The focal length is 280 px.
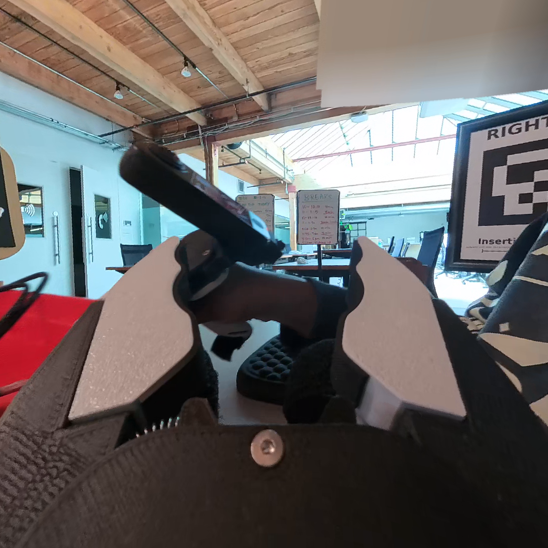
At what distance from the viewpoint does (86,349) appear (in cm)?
7.3

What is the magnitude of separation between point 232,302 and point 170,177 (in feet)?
0.353

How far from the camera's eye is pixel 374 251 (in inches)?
4.36

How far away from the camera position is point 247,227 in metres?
0.201

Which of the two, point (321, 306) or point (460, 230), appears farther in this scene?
point (460, 230)

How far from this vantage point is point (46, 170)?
4.191 m

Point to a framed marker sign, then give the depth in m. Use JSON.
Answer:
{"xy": [513, 194], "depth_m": 0.499}

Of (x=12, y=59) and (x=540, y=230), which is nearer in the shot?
(x=540, y=230)

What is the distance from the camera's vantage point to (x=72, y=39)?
2.782 m

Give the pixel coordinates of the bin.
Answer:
(10,338)

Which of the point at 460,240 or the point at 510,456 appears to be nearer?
the point at 510,456

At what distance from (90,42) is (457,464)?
14.272 ft

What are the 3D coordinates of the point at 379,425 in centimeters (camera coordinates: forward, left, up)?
(6.9, -2.5, -3.6)

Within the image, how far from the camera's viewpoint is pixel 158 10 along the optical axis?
9.149 ft

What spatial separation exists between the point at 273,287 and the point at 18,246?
1.828 ft

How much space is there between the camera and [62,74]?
3745 millimetres

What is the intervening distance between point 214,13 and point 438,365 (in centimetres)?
405.7

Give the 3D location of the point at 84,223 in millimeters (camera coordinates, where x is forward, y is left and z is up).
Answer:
(4587, 3165, 862)

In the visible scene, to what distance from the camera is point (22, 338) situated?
309 millimetres
